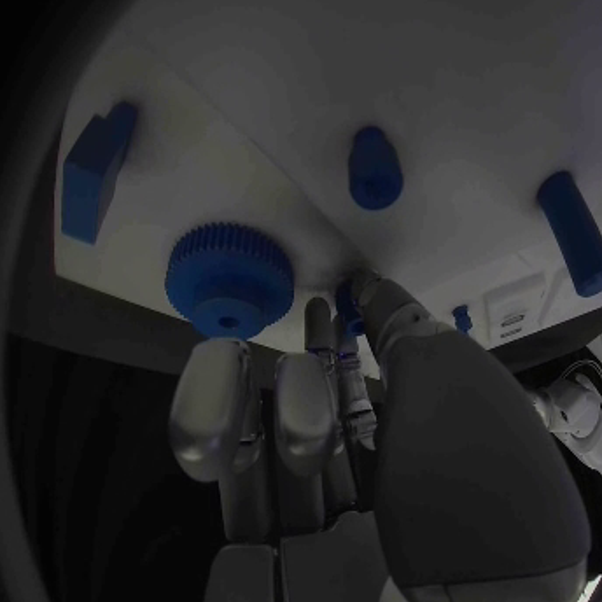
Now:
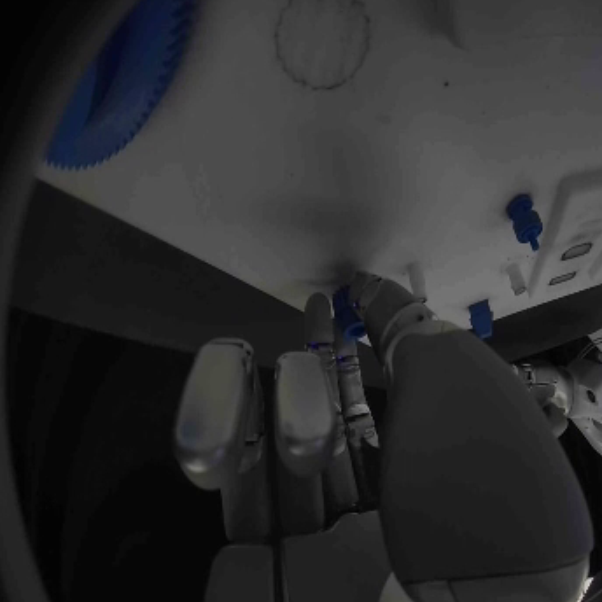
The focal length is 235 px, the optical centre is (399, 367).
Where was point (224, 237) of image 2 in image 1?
[292, 340]
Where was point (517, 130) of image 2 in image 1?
[446, 285]
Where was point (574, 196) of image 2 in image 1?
[493, 302]
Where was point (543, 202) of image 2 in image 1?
[477, 303]
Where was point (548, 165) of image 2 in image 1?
[473, 289]
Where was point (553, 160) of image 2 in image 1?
[475, 287]
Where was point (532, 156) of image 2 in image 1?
[460, 290]
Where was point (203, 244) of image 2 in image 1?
[279, 343]
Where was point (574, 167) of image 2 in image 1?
[493, 285]
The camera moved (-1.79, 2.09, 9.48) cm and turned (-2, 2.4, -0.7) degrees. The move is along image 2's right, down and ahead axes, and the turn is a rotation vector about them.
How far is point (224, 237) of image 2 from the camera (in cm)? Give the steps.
Match in image 1: (292, 340)
Lens distortion: too large to triangulate
Depth by eye: about 8.0 cm
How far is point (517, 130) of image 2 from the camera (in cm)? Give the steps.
Match in image 1: (446, 285)
Lens distortion: too large to triangulate
Depth by eye: about 6.6 cm
